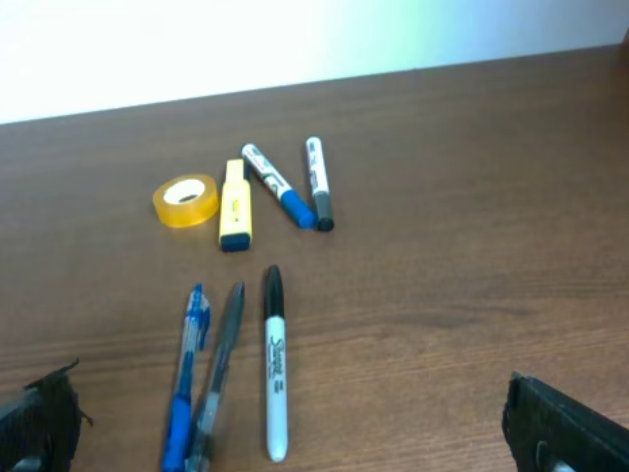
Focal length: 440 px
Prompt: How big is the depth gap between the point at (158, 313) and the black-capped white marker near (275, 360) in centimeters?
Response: 4.3cm

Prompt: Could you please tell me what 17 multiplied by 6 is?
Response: 102

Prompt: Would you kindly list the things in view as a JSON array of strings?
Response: ["roll of yellowish tape", "yellow highlighter with dark cap", "white marker with blue cap", "small white marker with black cap", "Sharpie marker with black cap", "blue pen", "dark pen", "brown wooden surface", "black gripper fingers"]

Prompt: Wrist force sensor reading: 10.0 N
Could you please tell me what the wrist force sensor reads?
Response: 10.0 N

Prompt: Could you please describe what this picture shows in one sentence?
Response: Several pens and markers, a yellow highlighter and a roll of yellowish tape lie on a brown wooden surface, with dark gripper fingers visible at the lower left and right edges.

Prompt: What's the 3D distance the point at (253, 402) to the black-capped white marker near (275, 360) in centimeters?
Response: 2.6cm

